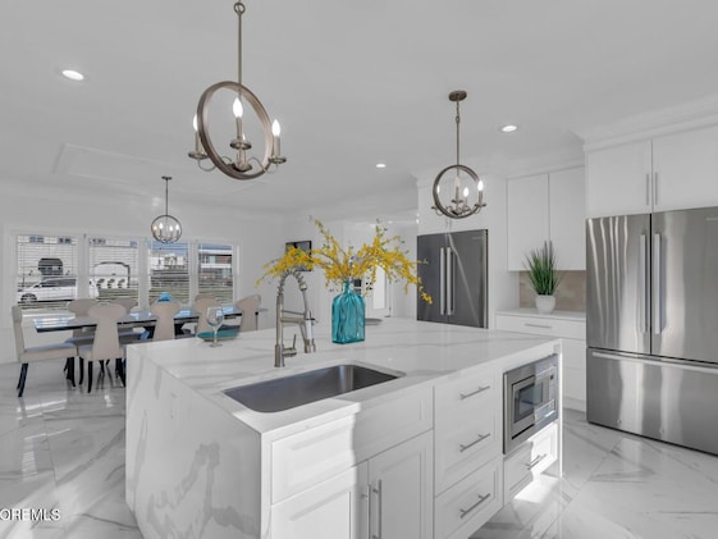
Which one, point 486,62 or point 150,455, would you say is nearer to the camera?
point 150,455

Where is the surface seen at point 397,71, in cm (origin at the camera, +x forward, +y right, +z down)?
(243, 23, -118)

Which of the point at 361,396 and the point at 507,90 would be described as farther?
the point at 507,90

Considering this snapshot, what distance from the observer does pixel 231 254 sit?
302 inches

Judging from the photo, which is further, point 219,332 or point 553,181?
point 553,181

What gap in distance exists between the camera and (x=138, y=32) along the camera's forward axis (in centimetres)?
200

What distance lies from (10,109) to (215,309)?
2.40 meters

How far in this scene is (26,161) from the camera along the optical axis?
434cm

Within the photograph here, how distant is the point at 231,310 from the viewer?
5177 mm

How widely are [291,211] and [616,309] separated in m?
5.98

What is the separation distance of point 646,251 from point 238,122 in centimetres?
309

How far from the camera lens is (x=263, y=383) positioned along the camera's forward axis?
1.59 m

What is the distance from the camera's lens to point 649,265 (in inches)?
122

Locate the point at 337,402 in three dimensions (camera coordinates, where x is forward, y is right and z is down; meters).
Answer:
(1.26, -0.07, 0.41)

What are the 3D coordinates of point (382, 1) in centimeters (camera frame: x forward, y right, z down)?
(181, 10, -119)

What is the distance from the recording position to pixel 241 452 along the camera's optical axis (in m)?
1.11

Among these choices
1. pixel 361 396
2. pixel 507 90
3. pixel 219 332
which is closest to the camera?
pixel 361 396

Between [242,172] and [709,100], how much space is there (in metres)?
3.17

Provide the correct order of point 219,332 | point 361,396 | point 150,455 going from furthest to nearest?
point 219,332 > point 150,455 > point 361,396

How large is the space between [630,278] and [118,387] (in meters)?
4.93

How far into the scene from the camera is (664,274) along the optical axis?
9.91 ft

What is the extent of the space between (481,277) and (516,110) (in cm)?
180

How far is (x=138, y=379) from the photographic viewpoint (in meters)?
1.87
